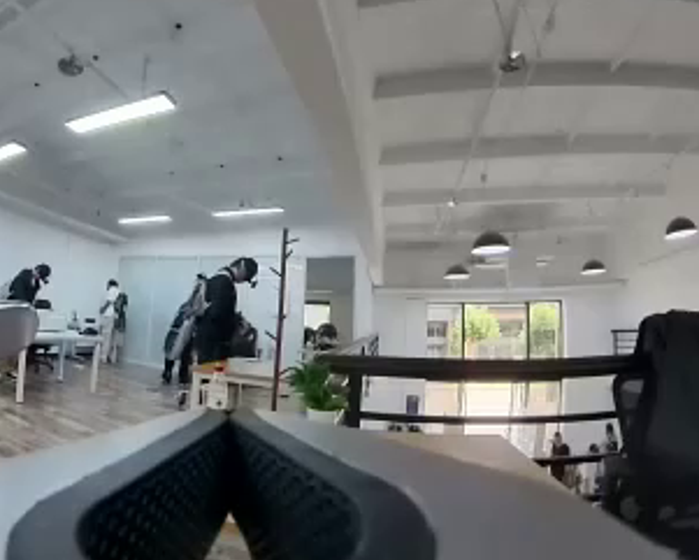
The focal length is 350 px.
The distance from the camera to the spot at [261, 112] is 171.9 inches.
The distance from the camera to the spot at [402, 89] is 159.3 inches.
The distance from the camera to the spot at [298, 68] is 51.1 inches.
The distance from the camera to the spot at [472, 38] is 132.0 inches.
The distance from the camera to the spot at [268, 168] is 242.8 inches.
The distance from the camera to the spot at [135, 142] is 184.6 inches.
